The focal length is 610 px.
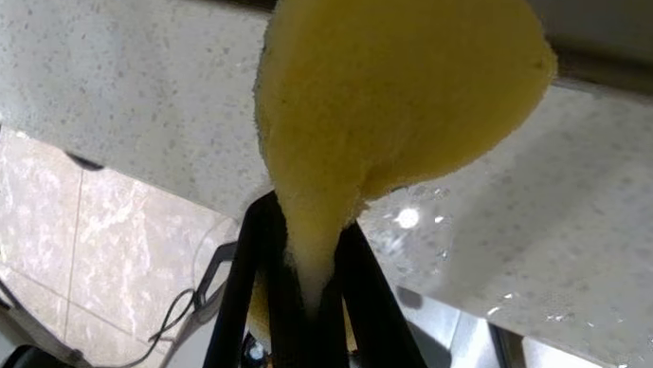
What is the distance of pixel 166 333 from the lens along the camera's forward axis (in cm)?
149.1

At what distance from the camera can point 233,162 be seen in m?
0.31

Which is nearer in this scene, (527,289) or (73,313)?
(527,289)

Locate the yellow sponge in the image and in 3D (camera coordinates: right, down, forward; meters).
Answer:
(394, 59), at (0.011, -0.020, 0.106)

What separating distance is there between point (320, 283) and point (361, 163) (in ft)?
0.07

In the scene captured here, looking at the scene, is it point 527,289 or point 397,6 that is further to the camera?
point 527,289

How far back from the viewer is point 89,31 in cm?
33.6

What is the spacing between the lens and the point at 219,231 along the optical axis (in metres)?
1.40

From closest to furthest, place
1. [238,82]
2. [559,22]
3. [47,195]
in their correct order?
1. [238,82]
2. [559,22]
3. [47,195]

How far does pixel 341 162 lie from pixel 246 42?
0.21 m

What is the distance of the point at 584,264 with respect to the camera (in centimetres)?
25.0

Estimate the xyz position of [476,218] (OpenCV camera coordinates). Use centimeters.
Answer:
(6.1, 1.5, 26.4)

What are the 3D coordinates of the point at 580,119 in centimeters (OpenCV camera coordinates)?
(9.3, -2.3, 24.4)

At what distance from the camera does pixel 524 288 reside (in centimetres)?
26.0

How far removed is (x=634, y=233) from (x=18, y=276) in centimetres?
179.5

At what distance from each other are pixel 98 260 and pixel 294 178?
1.61 metres

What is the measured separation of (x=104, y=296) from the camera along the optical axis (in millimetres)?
1576

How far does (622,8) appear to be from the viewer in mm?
433
